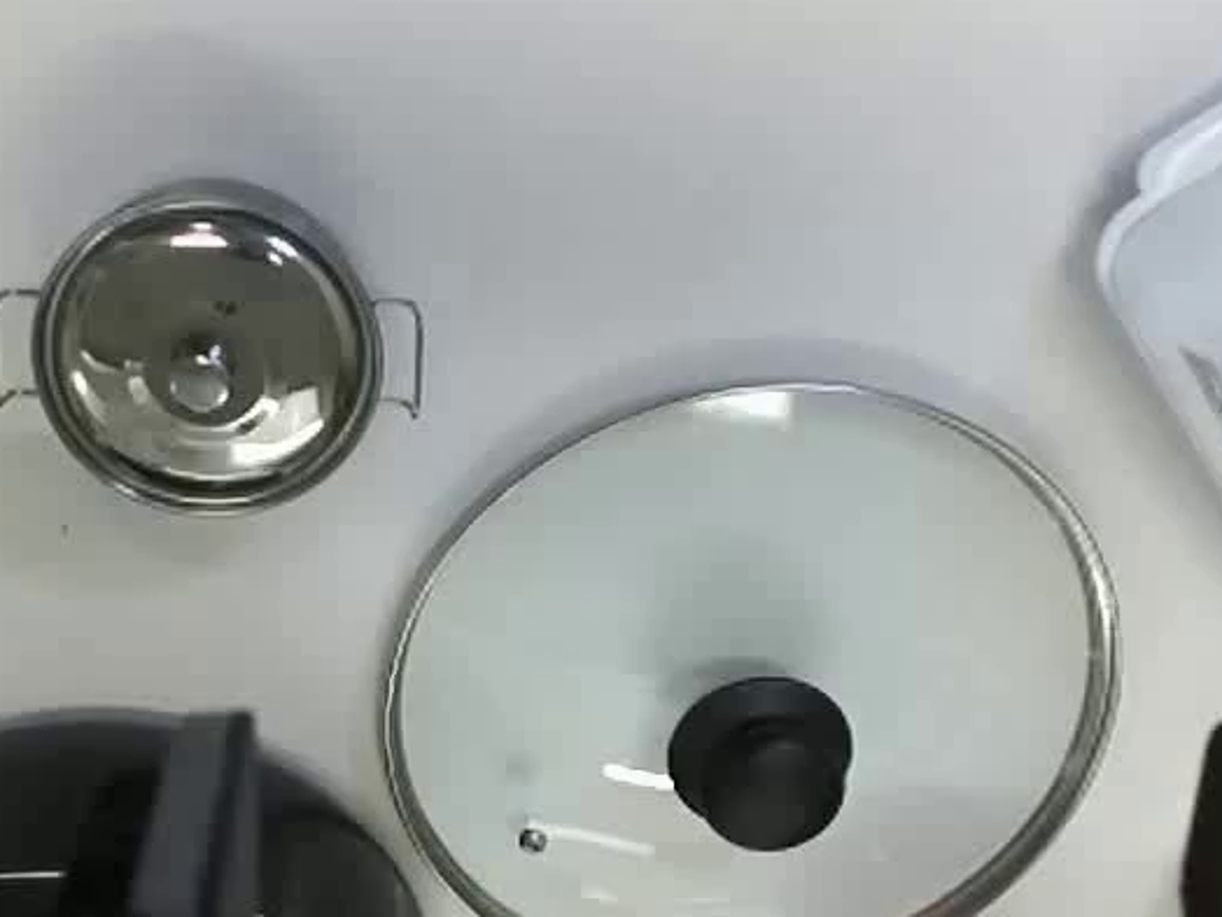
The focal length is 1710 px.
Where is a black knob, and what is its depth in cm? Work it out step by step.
Location: (761, 736)
Endpoints: (668, 764), (850, 764)
Apparent size = 850 - 668 = 182 px
Real size ≈ 6.3 cm
Depth = focal length × real size / apparent size = 1710 × 6.3 / 182 = 59.2 cm
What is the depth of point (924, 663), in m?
0.598
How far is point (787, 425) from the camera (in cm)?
55.2
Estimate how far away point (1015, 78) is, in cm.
49.9
